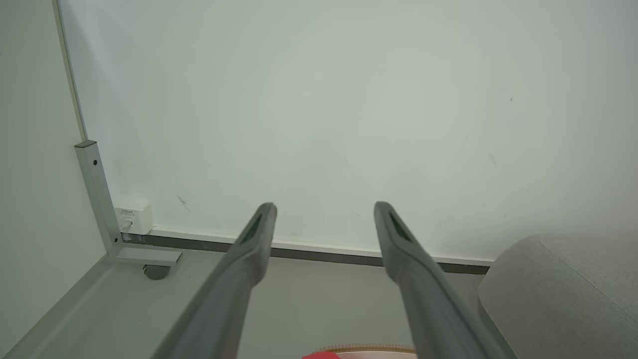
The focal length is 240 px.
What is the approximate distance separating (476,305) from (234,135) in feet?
2.81

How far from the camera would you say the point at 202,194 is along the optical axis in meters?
0.72

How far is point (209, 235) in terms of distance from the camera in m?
0.77

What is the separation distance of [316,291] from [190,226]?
445mm

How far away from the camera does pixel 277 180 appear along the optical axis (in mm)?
704

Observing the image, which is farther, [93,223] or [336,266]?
[336,266]

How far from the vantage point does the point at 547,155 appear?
684 mm

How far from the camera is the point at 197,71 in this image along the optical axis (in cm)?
57.6

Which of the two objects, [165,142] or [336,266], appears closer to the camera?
[165,142]

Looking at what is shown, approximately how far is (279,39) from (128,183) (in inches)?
23.09

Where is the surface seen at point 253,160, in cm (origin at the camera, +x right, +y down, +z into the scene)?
(-18.2, -8.2, 67.7)

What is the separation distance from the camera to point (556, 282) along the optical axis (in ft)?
1.49

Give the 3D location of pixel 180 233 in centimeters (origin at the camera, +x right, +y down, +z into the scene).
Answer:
(-43.9, 13.7, 76.4)

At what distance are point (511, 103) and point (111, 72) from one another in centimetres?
101.1

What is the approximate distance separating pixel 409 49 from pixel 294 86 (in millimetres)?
285

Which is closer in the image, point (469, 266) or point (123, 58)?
point (123, 58)

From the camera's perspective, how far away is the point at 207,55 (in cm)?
56.3

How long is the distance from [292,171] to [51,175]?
513mm

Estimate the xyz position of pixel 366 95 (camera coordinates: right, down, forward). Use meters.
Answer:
(0.117, -0.238, 0.609)

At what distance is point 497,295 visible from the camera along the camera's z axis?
0.57m

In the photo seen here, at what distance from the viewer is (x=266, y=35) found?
0.55 meters
